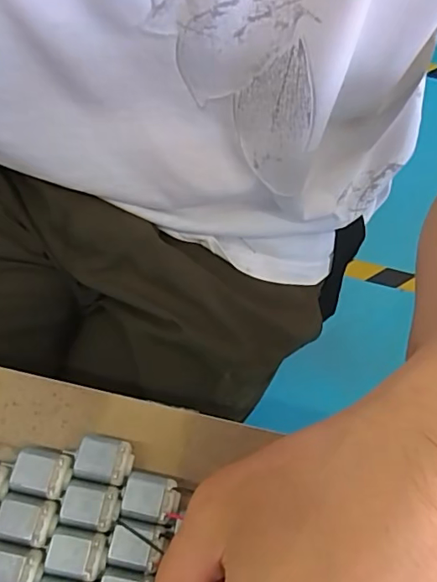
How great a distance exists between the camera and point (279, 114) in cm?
28.1

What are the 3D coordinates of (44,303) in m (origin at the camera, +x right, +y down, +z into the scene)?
(-0.129, 0.011, 0.377)

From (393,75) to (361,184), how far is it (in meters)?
0.14

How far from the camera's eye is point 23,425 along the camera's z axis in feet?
0.76

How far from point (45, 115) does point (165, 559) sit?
0.842 feet

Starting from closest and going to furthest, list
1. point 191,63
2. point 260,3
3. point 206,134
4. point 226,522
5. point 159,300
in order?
point 226,522 → point 260,3 → point 191,63 → point 206,134 → point 159,300

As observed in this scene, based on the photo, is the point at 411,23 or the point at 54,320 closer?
the point at 411,23

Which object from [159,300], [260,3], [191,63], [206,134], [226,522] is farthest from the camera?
[159,300]

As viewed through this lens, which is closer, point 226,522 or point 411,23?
point 226,522

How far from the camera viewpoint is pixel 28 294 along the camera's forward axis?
367mm

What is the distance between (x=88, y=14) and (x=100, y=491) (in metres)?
0.23

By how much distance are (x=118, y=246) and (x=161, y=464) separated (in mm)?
181

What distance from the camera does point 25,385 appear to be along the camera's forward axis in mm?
239

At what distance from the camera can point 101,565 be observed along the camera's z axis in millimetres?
200

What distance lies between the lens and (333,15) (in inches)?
8.85

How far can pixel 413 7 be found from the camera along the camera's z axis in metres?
0.24

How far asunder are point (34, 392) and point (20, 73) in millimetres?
176

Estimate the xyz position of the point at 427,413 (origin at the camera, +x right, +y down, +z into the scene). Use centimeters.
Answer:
(6.3, 3.7, 14.6)

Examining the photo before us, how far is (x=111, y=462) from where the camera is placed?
214 millimetres

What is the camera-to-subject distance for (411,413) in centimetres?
14.8

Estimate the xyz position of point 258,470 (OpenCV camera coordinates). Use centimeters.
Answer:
(1.3, 5.6, 15.2)

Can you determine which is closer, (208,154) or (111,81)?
(111,81)

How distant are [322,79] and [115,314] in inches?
8.49
